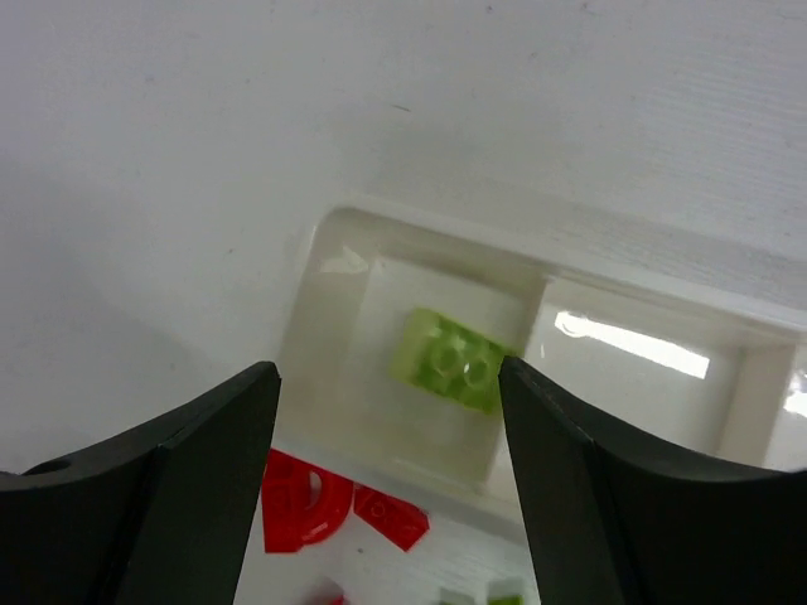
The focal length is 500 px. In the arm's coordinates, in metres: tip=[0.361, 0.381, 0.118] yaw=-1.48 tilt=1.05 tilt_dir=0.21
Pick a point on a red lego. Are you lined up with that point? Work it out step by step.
Red lego: pixel (401, 522)
Going straight down, the gripper lands at: (423, 375)
Offset right in the image ≈ -0.015 m
Offset up in the image ≈ -0.064 m
Image right, in the arm's axes = (cos(yaw), sin(yaw)) = (cos(-1.48), sin(-1.48)) = (0.091, -0.996)
Image up, in the arm's axes = (-sin(yaw), cos(yaw)) = (0.996, 0.091)
Move = offset right × image right + offset up × image up = -0.015 × (0.091, -0.996) + (-0.064) × (0.996, 0.091) = (-0.065, 0.009) m
Goal = tip + move = (0.361, 0.381) + (-0.065, 0.009) = (0.296, 0.390) m
Distance to move = √((-0.065)² + 0.009²) = 0.066 m
Lined up (within 0.02 m)? 0.066 ≥ 0.02, so no
